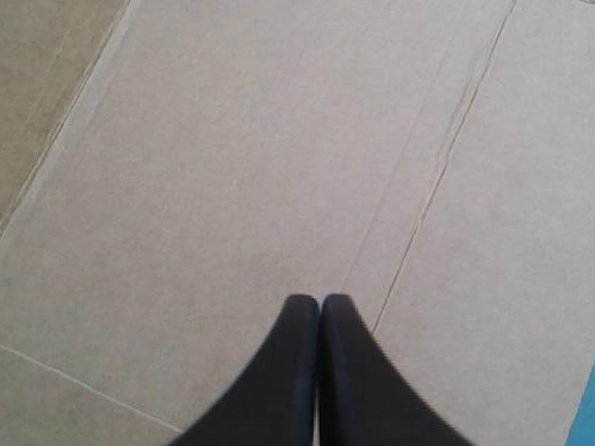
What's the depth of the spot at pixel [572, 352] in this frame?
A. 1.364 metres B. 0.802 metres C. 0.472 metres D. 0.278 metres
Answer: D
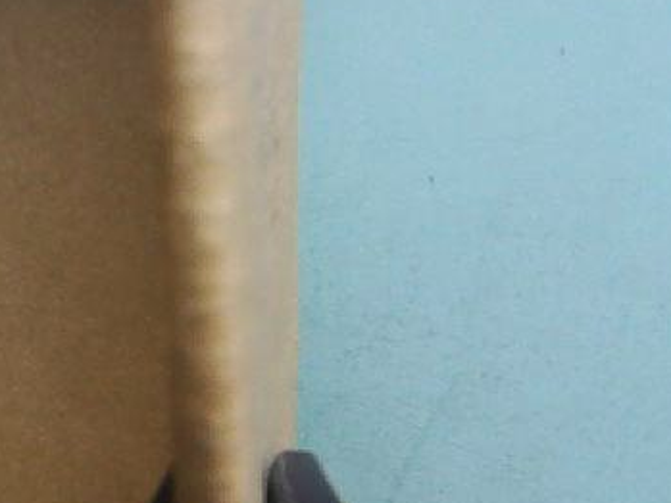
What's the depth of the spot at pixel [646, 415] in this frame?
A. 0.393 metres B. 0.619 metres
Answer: A
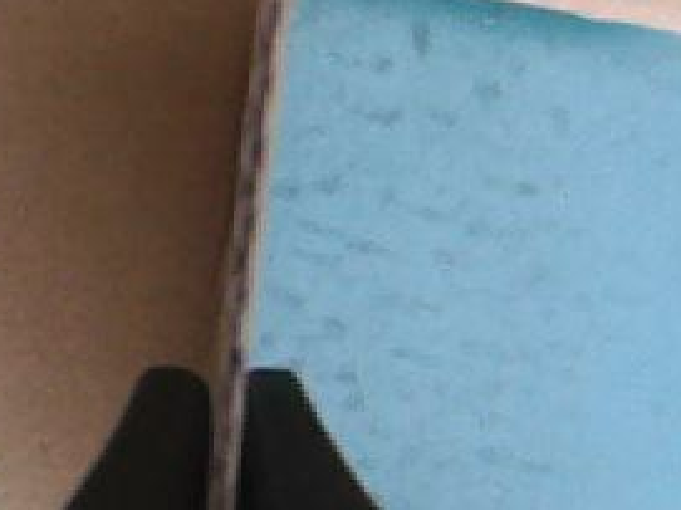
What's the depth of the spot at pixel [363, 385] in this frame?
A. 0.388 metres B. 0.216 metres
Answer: B
